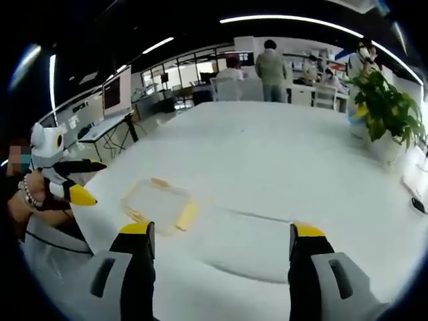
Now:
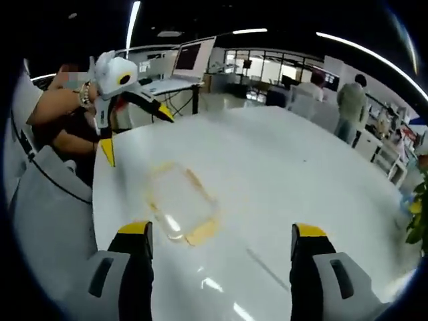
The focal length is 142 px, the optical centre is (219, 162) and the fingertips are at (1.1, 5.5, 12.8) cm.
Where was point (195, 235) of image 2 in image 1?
[183, 220]
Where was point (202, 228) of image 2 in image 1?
[186, 212]
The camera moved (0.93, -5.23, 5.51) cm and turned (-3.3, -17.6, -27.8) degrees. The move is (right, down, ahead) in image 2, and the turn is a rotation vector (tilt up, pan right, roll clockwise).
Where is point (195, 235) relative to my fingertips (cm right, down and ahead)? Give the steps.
Match in image 1: (183, 220)
Lens distortion: too large to triangulate
Depth by eye: about 20.8 cm
Right of the camera: about -3.9 cm
Down from the camera: about 12.0 cm
Offset = (right, down, depth) - fingertips = (-3.9, 12.0, 20.8) - (1.1, 5.5, 12.8) = (-5.0, 6.5, 8.0) cm
Between the fingers? no
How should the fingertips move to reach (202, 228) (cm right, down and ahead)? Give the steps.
Match in image 1: (186, 212)
Lens distortion: too large to triangulate
Depth by eye: about 22.0 cm
Right of the camera: about -2.9 cm
Down from the camera: about 11.2 cm
Offset = (right, down, depth) - fingertips = (-2.9, 11.2, 22.0) - (1.1, 5.5, 12.8) = (-4.0, 5.7, 9.2) cm
Between the fingers? no
